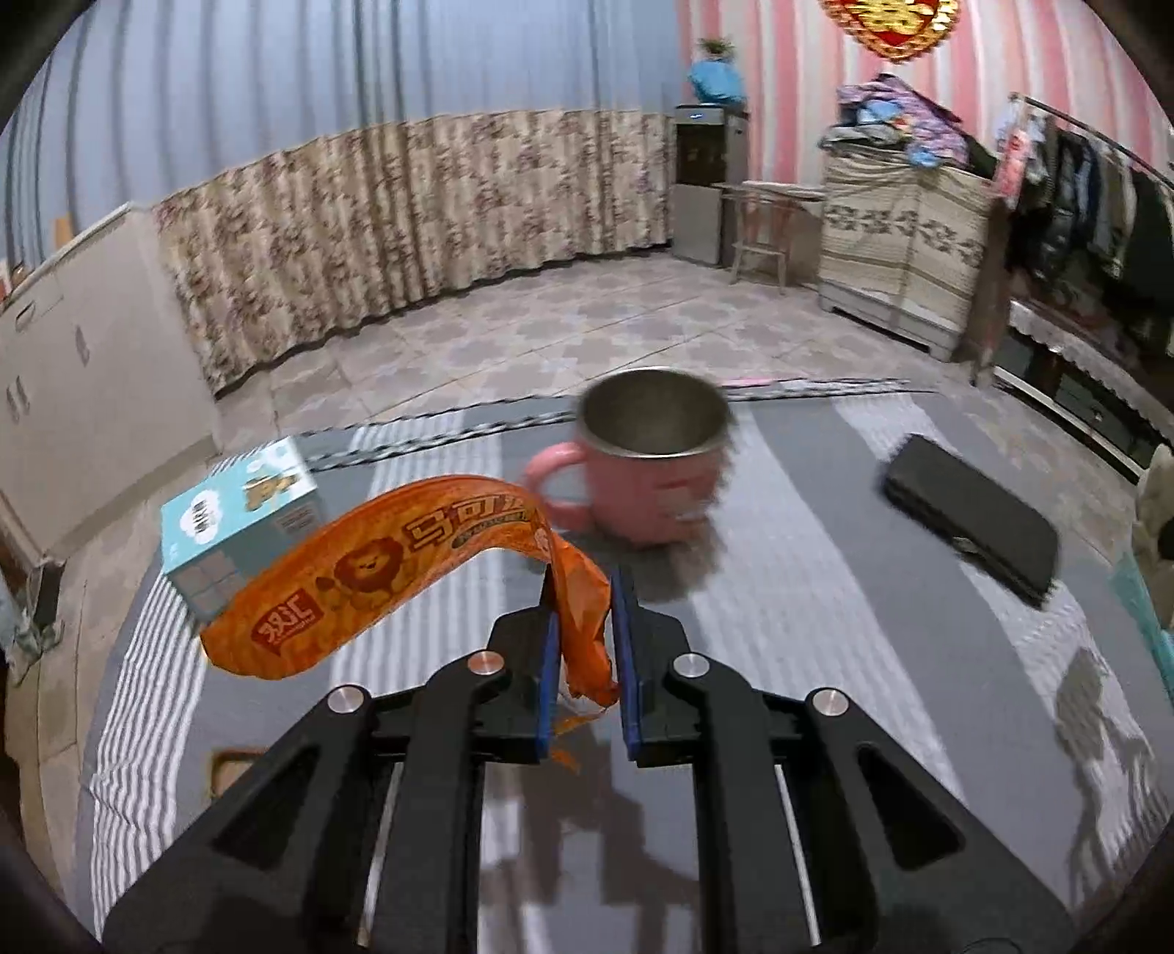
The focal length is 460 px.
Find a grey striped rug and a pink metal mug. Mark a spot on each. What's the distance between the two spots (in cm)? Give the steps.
Grey striped rug: pixel (910, 610), depth ≈ 18.4 cm
Pink metal mug: pixel (679, 459), depth ≈ 18.1 cm
Offset across the image ≈ 15.4 cm
Depth offset = 18.4 - 18.1 = 0.3 cm
Straight-line distance = sqrt(offset across the image^2 + depth offset^2) = sqrt(15.4^2 + 0.3^2) = 15.4 cm
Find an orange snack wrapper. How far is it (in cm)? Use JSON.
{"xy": [365, 564], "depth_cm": 8.7}
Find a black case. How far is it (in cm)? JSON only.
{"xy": [935, 494], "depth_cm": 22.5}
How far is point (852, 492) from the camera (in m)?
0.254
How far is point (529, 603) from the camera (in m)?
0.208
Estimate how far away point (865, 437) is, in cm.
29.6
